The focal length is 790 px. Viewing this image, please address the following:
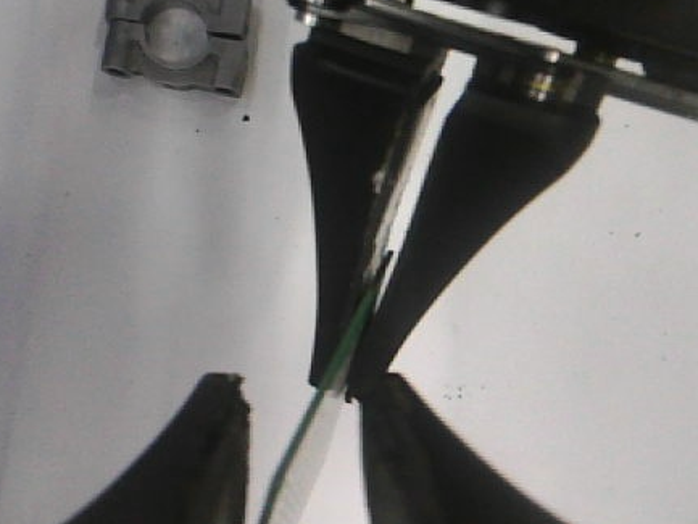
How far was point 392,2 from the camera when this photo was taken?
5.10 inches

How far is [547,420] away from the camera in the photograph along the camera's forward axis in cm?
29.4

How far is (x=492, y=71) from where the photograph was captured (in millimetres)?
122

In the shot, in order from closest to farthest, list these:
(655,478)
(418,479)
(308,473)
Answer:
(418,479) → (308,473) → (655,478)

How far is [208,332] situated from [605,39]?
20.1cm

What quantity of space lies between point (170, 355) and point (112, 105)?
0.098 m

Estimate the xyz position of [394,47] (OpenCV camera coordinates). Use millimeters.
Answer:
(7, -34, 127)

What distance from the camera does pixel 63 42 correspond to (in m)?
0.298

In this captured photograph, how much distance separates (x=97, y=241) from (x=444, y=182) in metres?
0.191

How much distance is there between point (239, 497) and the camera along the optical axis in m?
0.112

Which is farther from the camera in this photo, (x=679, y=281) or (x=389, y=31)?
(x=679, y=281)

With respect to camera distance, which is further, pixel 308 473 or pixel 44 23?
pixel 44 23

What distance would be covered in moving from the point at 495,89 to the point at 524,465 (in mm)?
200

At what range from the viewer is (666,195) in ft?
1.002

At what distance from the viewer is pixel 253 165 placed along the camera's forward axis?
297 millimetres

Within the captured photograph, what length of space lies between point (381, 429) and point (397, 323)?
43 mm

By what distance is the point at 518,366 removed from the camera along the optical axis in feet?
0.968

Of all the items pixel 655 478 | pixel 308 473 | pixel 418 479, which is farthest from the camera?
pixel 655 478

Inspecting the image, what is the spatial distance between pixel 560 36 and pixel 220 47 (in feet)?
0.628

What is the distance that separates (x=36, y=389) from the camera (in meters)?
0.283

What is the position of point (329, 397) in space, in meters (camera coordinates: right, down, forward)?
(-0.004, 0.028, 0.165)

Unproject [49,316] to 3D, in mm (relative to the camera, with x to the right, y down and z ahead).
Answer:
(-110, 20, 286)

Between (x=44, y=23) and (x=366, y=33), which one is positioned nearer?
(x=366, y=33)
